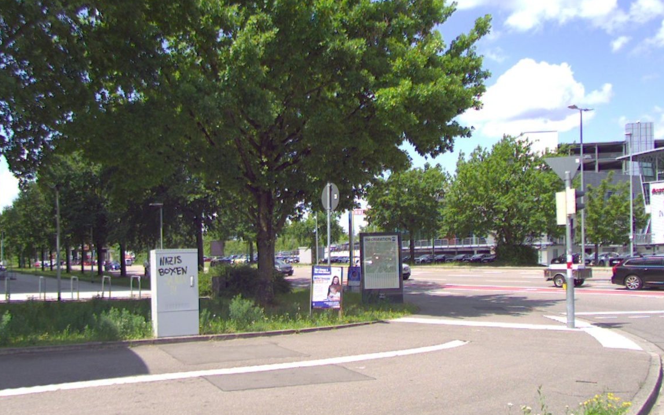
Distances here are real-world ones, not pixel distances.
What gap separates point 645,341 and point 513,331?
2.25 meters

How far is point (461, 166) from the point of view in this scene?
189 ft

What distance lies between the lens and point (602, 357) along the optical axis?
8677 millimetres

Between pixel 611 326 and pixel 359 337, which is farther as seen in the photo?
pixel 611 326

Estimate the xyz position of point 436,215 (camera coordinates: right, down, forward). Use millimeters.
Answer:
(11713, 964, 68331)

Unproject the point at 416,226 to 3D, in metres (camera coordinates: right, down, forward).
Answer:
(9.52, 2.19, 68.00)

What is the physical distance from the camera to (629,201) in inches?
1974

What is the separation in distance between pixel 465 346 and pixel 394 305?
7950 millimetres

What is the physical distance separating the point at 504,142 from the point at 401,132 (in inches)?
1749

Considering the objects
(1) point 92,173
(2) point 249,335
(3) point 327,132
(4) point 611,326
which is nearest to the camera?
(2) point 249,335

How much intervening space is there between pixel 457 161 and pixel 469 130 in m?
40.8

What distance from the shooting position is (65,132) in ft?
47.5

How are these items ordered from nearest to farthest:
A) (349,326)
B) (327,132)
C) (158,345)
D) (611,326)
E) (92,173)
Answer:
(158,345) → (349,326) → (611,326) → (327,132) → (92,173)

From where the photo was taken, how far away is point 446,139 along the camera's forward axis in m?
18.7

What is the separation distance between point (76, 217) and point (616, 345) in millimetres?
47831

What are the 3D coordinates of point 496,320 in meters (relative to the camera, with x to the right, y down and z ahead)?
(3.89, 2.63, 14.36)

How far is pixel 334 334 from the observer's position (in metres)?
10.5

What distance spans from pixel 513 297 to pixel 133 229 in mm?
31117

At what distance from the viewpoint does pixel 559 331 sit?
12495mm

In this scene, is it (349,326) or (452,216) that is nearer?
(349,326)

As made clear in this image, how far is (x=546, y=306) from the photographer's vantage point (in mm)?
19949

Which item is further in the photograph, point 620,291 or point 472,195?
point 472,195

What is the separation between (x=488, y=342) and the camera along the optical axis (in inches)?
396
